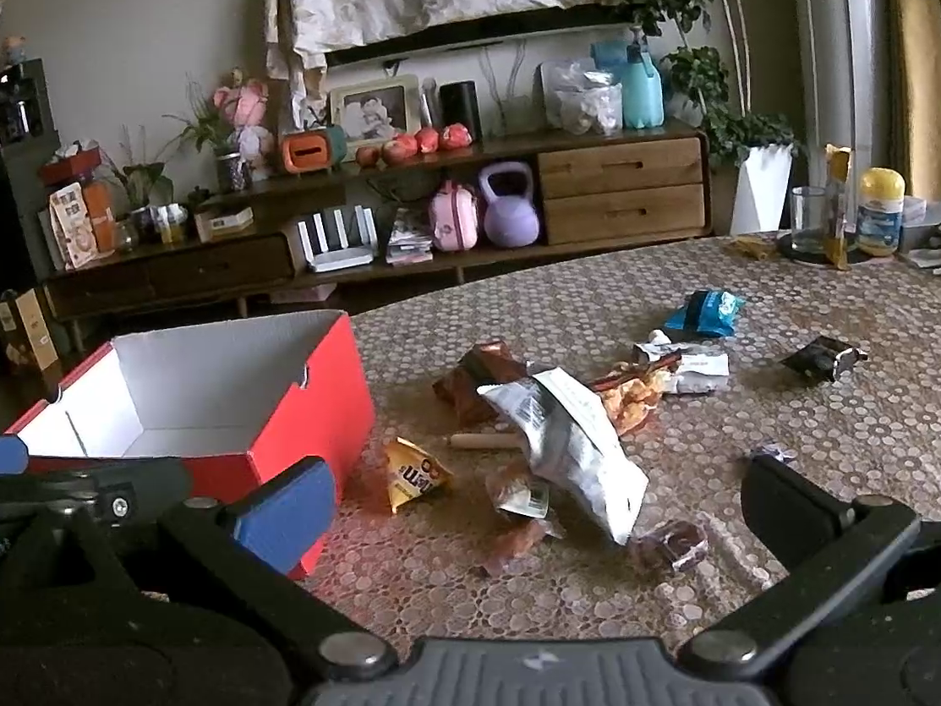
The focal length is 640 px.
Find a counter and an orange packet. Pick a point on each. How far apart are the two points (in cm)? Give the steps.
Counter: pixel (925, 339), depth ≈ 55.3 cm
Orange packet: pixel (417, 472), depth ≈ 44.2 cm
Difference across the image ≈ 48.5 cm
Depth difference = 55.3 − 44.2 = 11.1 cm
Straight-line distance = √(difference across the image² + depth difference²) = √(48.5² + 11.1²) = 49.8 cm
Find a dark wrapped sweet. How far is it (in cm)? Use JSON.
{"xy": [823, 358], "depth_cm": 50.9}
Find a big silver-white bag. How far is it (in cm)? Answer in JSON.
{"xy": [576, 431], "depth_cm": 39.7}
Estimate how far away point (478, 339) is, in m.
0.694
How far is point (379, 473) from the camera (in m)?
0.488
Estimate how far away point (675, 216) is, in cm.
193.6
